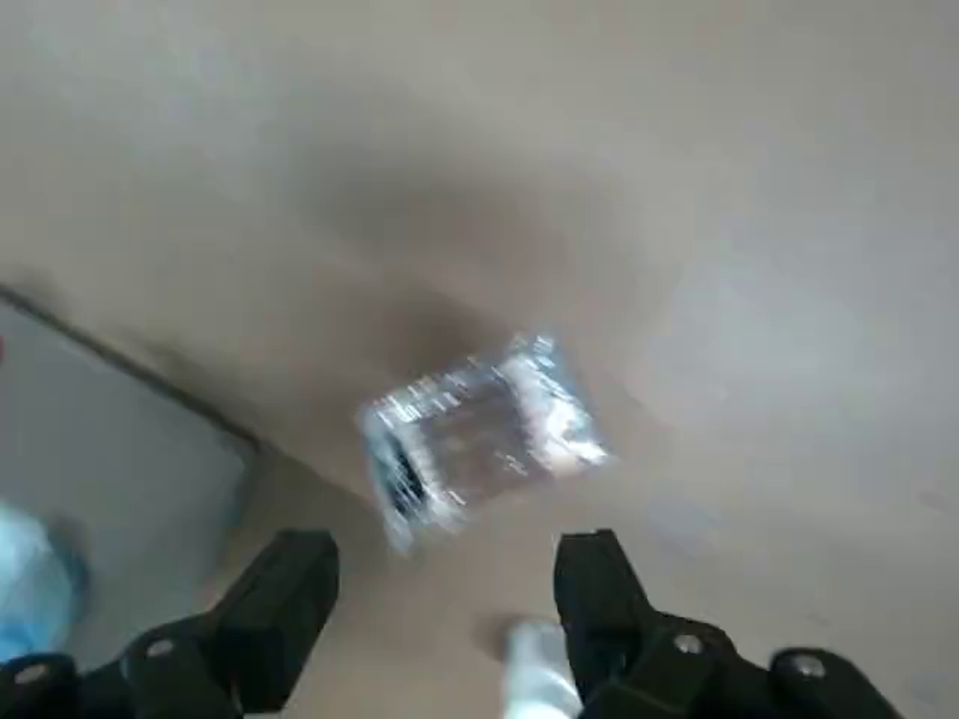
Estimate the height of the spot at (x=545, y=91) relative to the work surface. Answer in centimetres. 0 cm.
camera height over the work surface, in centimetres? 27 cm.
